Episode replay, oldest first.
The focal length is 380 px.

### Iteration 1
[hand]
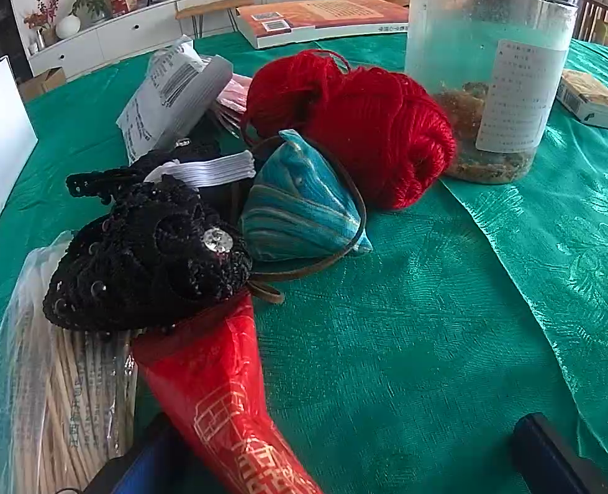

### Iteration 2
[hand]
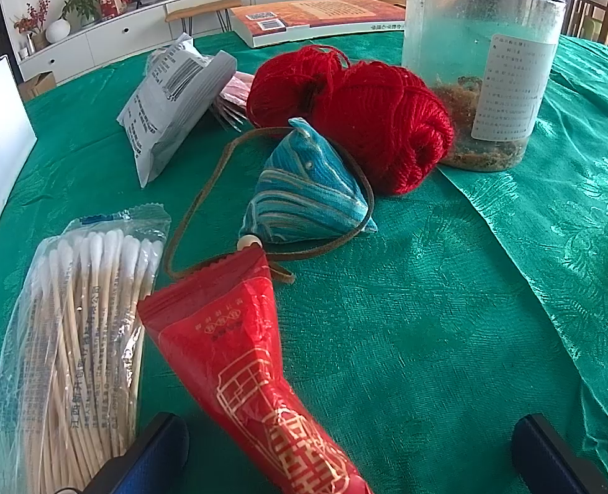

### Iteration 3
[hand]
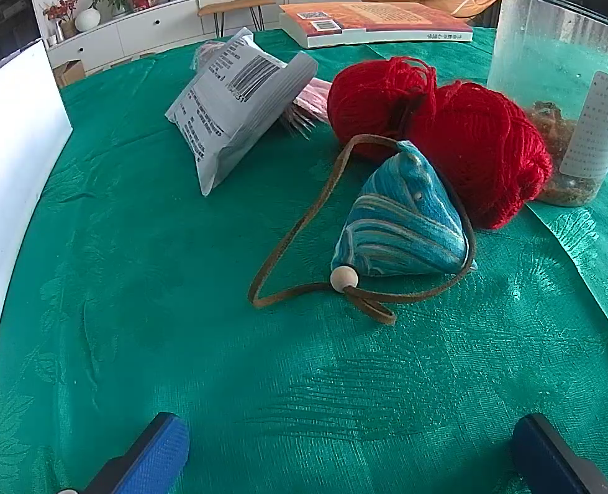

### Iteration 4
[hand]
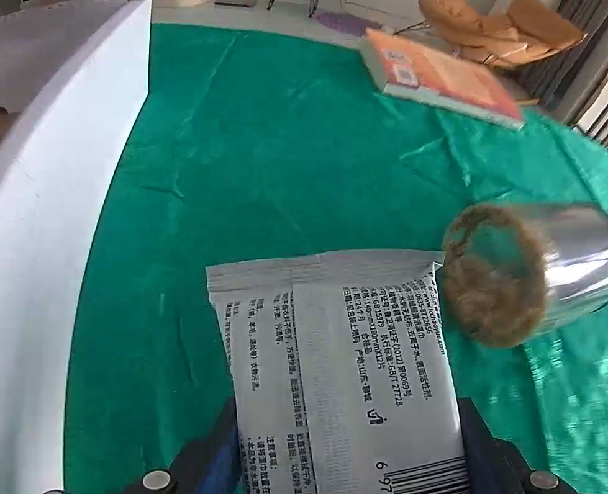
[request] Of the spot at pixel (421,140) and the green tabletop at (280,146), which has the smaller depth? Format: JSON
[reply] {"answer": "green tabletop at (280,146)"}
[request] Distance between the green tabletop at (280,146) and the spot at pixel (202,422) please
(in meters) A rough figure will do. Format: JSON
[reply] {"answer_m": 0.22}
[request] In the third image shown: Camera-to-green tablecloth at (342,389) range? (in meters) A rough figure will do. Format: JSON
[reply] {"answer_m": 0.11}
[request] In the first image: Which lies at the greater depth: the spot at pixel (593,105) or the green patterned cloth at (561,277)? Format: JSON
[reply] {"answer": "spot at pixel (593,105)"}
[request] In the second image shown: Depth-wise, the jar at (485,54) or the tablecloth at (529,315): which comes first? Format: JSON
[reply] {"answer": "tablecloth"}
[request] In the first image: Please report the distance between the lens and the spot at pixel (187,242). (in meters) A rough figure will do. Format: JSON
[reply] {"answer_m": 0.10}
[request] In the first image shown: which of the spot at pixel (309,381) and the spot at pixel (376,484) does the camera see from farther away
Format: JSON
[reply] {"answer": "spot at pixel (309,381)"}
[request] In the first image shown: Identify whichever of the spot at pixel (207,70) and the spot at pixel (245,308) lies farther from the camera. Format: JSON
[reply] {"answer": "spot at pixel (207,70)"}
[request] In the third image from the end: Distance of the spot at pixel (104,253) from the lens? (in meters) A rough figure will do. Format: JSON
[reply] {"answer_m": 0.14}
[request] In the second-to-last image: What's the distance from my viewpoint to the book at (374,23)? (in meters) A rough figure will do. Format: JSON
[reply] {"answer_m": 0.36}
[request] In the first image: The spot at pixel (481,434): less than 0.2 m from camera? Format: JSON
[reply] {"answer": true}
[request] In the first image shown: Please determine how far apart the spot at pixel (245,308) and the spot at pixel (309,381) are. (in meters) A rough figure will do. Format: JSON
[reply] {"answer_m": 0.03}
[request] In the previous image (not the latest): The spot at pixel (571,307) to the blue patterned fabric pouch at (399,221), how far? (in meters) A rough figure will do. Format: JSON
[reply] {"answer_m": 0.08}
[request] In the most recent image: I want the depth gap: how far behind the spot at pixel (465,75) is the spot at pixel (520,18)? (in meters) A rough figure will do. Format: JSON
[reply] {"answer_m": 1.30}
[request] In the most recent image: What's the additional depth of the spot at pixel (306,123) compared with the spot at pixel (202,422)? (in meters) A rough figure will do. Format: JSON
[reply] {"answer_m": 0.17}
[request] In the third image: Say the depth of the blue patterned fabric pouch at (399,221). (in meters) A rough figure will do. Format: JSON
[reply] {"answer_m": 0.13}
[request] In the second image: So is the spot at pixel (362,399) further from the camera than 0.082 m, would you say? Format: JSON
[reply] {"answer": true}
